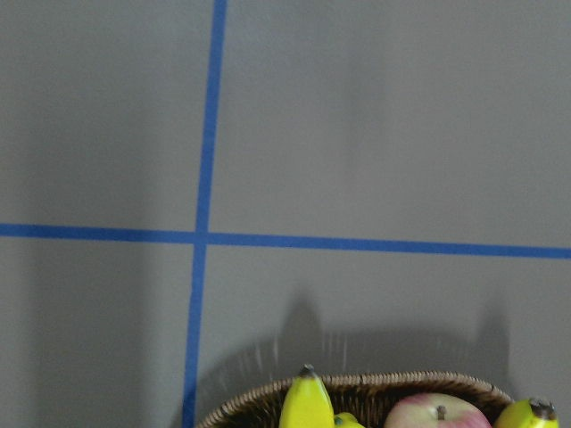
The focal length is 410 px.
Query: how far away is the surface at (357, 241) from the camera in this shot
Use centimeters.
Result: Looks like 32.4 cm.
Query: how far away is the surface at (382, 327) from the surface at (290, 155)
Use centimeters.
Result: That's roughly 15.7 cm.
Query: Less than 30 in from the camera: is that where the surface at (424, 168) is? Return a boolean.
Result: True
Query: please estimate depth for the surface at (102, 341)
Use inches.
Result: Maybe 12.2 in.
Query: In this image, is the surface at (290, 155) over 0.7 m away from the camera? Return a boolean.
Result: False
